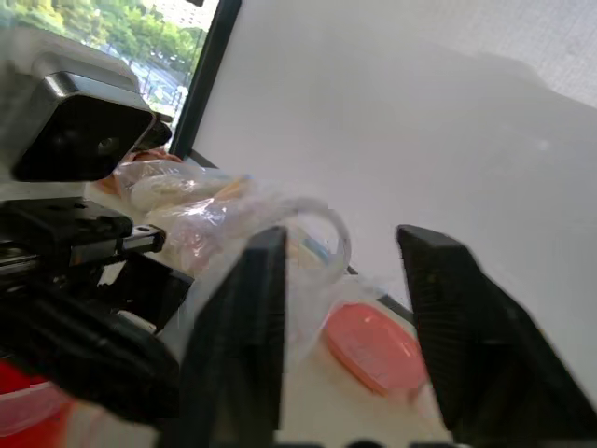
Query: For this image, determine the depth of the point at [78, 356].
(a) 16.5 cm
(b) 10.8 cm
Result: b
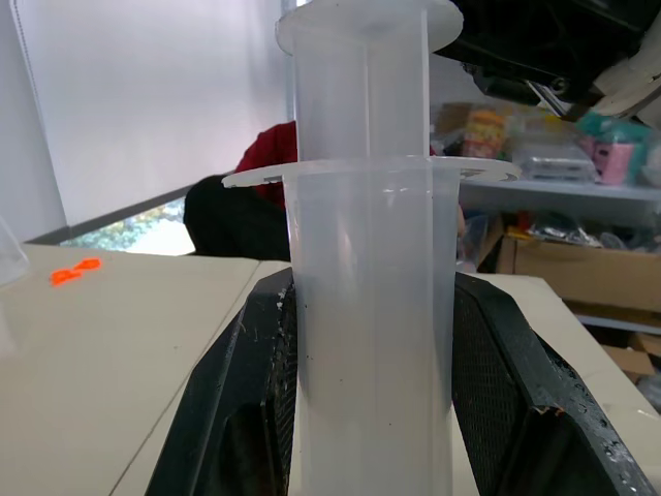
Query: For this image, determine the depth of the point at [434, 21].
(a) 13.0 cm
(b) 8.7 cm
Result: b
